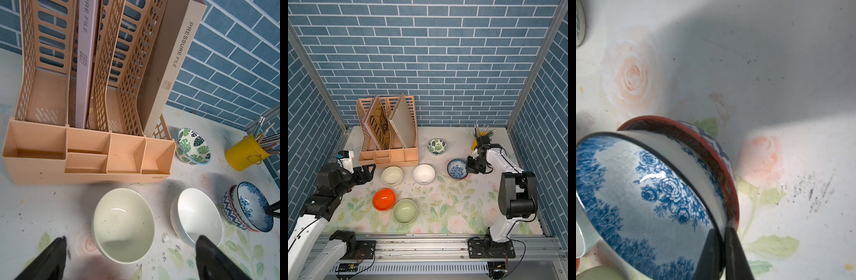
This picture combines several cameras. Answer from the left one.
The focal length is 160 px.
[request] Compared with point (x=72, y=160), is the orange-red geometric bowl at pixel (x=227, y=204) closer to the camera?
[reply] no
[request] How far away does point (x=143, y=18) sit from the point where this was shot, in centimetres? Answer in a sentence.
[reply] Along the camera's viewing axis, point (x=143, y=18) is 41.6cm out.
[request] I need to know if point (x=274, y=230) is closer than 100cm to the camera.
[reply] yes
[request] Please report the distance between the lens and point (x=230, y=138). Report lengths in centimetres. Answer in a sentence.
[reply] The range from the camera to point (x=230, y=138) is 73.7cm.
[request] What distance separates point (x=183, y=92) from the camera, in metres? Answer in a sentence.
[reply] In this image, the depth of point (x=183, y=92) is roughly 0.649m.
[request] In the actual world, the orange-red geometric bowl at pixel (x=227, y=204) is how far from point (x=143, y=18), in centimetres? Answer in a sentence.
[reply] The orange-red geometric bowl at pixel (x=227, y=204) and point (x=143, y=18) are 50.2cm apart.
